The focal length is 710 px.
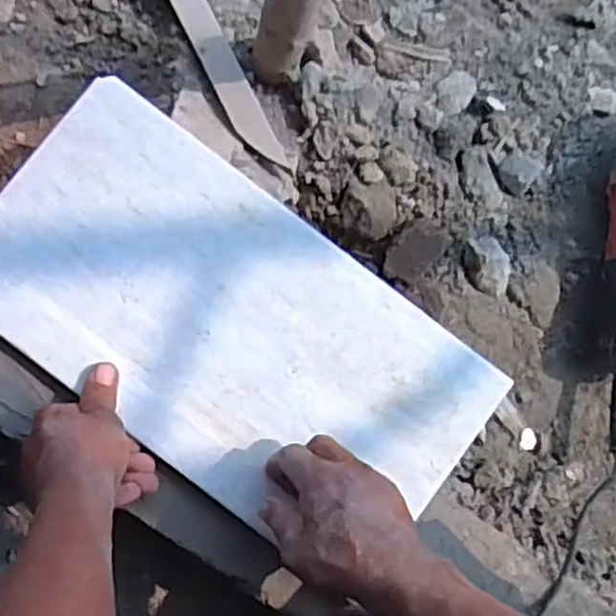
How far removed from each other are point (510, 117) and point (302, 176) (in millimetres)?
222

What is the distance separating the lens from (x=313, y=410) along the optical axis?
1.752ft

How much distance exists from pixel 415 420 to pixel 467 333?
167mm

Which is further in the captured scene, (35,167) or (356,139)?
(356,139)

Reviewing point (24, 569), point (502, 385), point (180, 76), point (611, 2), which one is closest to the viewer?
point (24, 569)

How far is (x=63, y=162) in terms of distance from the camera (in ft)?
1.802

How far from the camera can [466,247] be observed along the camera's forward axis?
2.287ft

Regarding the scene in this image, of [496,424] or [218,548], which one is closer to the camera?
[218,548]

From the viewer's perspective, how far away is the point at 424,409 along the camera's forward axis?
21.68 inches

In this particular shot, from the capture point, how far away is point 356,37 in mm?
736

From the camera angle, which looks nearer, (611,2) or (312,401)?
(312,401)

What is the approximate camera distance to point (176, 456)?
1.657ft

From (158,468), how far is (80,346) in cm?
10.7

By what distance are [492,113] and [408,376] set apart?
32.1 cm

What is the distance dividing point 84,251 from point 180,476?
18.5 cm

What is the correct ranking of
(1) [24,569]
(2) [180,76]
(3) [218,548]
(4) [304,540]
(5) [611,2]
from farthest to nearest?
(5) [611,2] → (2) [180,76] → (3) [218,548] → (4) [304,540] → (1) [24,569]

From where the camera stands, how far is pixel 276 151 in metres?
0.650

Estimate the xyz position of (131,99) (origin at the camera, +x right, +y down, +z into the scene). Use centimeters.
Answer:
(-13.7, -15.8, 56.4)

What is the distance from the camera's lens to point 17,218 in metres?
0.534

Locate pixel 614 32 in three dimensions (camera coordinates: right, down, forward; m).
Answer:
(0.308, -0.274, 0.810)

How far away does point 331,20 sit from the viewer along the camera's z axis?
0.730 meters

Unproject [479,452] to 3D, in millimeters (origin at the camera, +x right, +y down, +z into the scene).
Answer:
(160, 137, 673)

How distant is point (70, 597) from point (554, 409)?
0.523m
